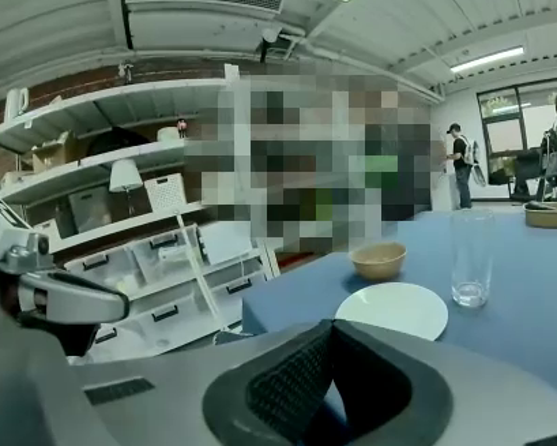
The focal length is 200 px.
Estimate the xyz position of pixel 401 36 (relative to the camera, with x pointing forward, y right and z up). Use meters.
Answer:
(1.901, 1.507, 2.629)

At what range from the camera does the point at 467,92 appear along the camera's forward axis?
9.328ft

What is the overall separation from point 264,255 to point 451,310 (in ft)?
4.66

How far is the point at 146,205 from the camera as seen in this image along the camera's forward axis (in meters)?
1.79

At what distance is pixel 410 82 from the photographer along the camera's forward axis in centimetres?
263.1

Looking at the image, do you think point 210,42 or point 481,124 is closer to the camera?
point 210,42

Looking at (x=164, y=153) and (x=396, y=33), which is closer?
(x=164, y=153)

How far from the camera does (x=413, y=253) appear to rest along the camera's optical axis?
435 mm

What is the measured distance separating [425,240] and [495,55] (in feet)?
11.58

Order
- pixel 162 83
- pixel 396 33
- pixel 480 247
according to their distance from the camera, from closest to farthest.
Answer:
pixel 480 247, pixel 162 83, pixel 396 33

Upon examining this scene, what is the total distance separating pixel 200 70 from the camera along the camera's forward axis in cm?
185.2

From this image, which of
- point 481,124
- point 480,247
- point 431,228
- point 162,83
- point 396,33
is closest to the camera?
point 480,247

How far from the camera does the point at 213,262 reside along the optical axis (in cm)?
136.4

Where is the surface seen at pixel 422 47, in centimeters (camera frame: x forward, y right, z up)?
(204.5, 201.8, 276.3)

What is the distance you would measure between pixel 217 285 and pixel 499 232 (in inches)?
62.70

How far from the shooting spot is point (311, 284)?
43.6 centimetres

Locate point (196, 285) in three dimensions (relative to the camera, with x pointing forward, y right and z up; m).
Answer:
(1.442, -0.583, -0.432)

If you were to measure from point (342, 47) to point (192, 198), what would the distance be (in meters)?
2.81

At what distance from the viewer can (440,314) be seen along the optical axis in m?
0.20

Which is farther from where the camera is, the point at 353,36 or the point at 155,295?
the point at 353,36

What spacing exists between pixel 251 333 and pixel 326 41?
10.700 feet

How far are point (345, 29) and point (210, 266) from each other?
9.888ft

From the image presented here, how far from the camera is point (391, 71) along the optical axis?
2765 mm
